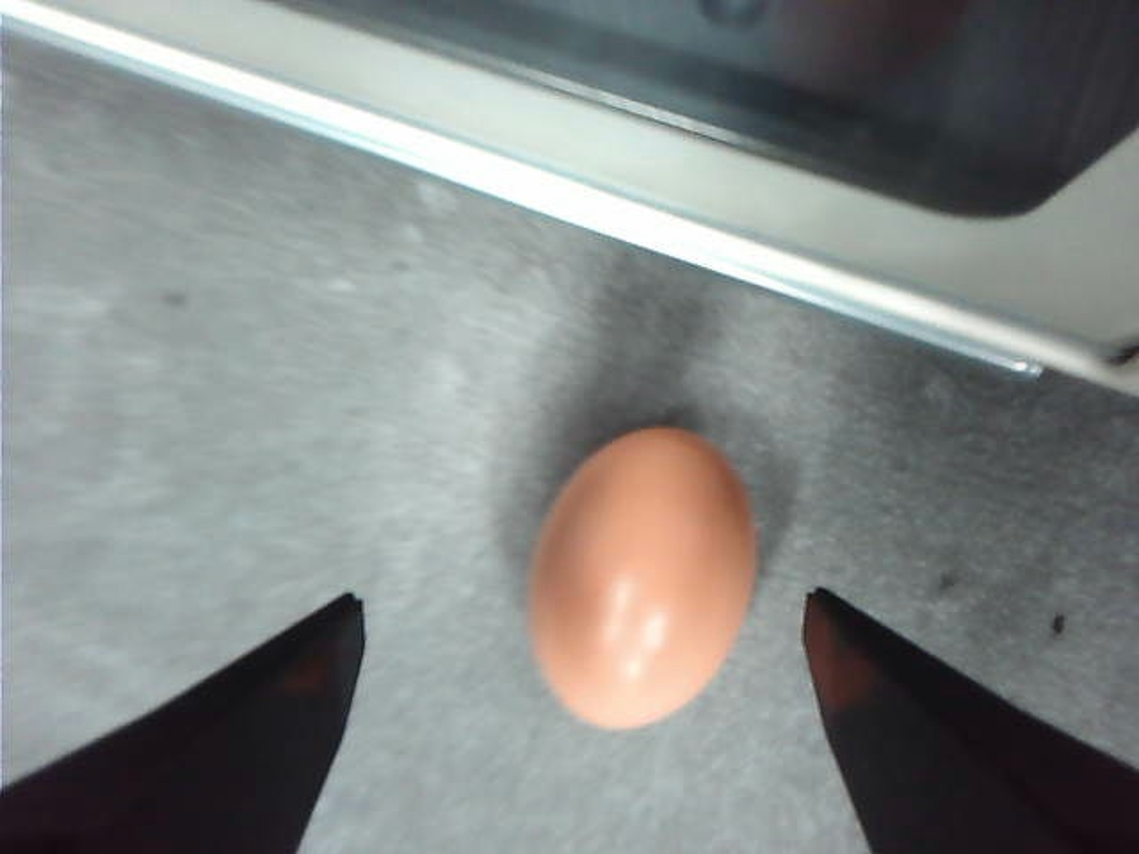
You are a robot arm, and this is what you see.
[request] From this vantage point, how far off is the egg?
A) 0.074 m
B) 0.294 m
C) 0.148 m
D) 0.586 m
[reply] C
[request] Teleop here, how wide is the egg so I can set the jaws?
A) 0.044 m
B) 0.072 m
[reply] A
